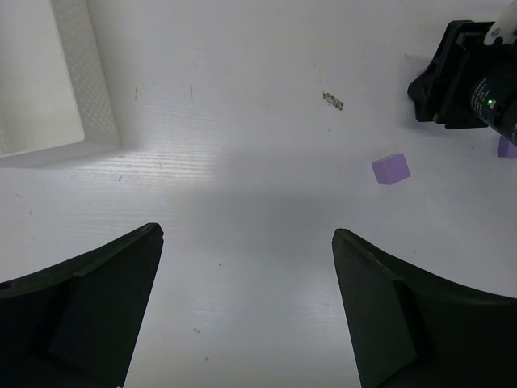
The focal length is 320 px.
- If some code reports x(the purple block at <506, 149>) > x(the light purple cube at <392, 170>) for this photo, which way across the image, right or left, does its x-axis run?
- right
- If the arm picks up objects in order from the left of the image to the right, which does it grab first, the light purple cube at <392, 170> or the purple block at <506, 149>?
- the light purple cube
